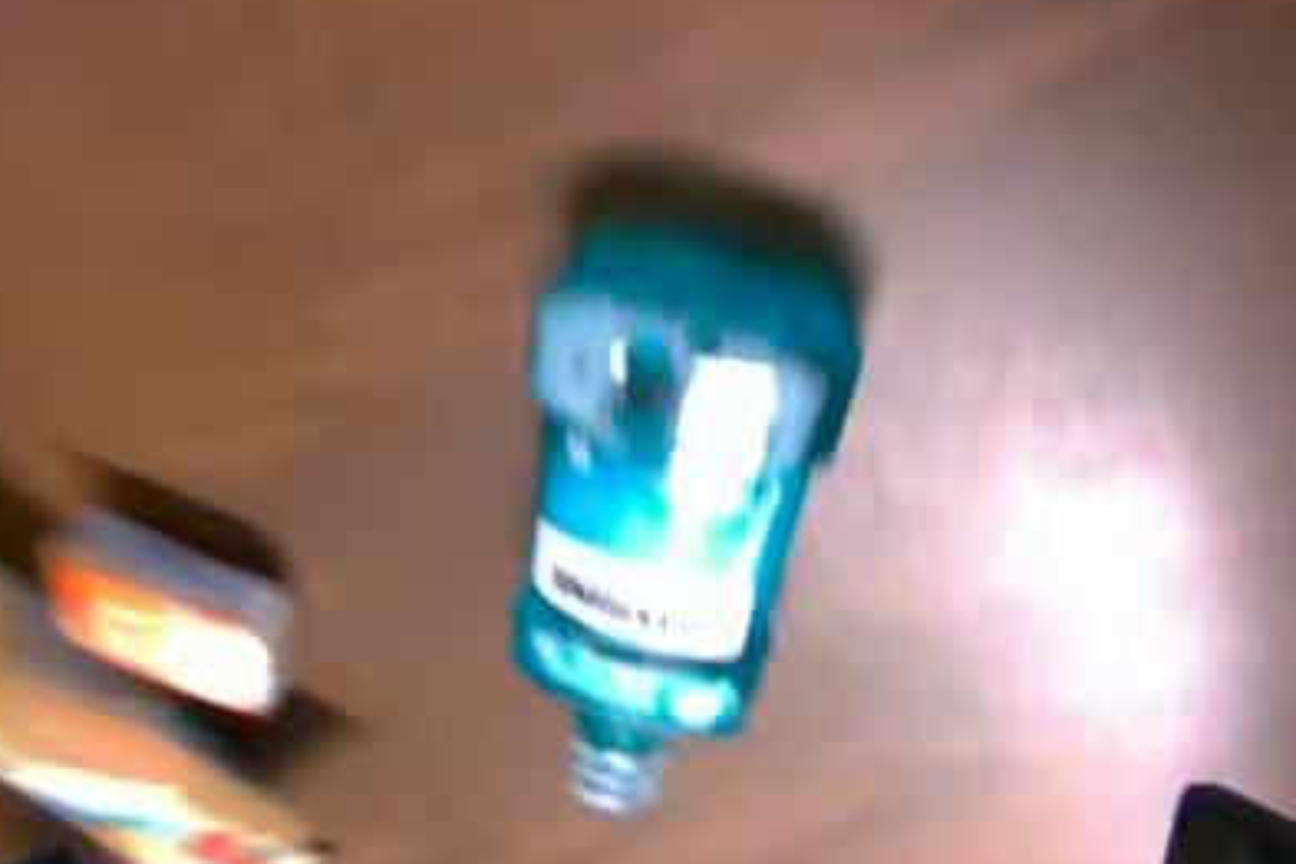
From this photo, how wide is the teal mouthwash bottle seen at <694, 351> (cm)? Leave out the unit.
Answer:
6.7
